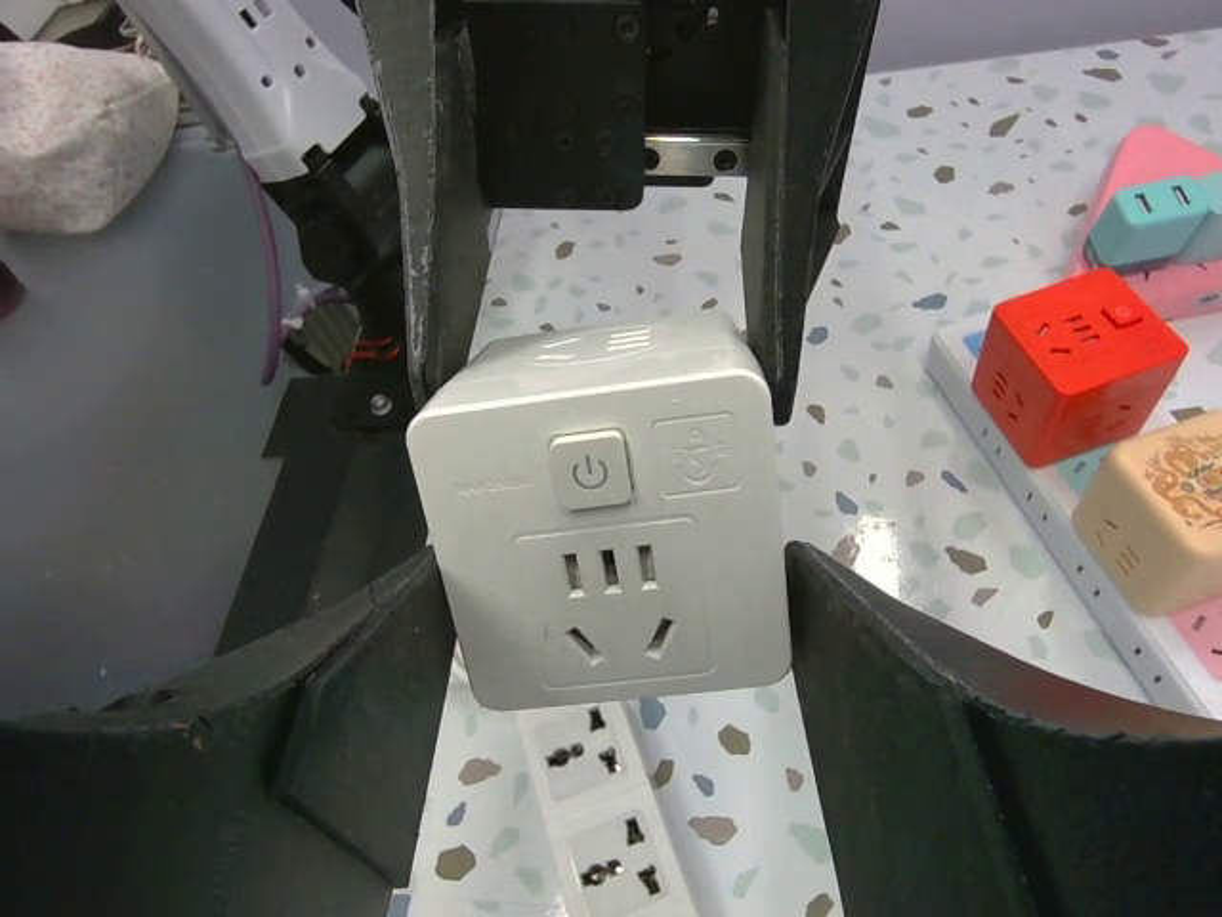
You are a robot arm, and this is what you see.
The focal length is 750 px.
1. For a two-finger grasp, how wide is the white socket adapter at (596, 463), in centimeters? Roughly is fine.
6 cm.
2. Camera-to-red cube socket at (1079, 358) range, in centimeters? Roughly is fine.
32 cm.
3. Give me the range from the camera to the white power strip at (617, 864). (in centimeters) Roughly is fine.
30 cm.
